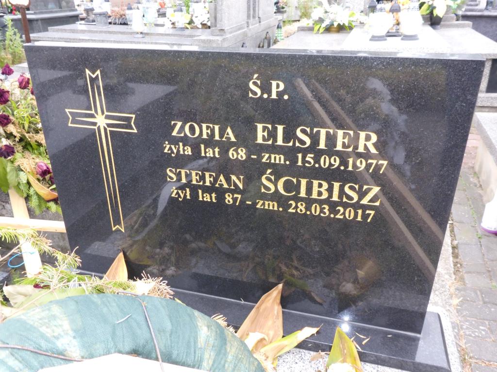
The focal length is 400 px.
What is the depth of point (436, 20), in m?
5.13
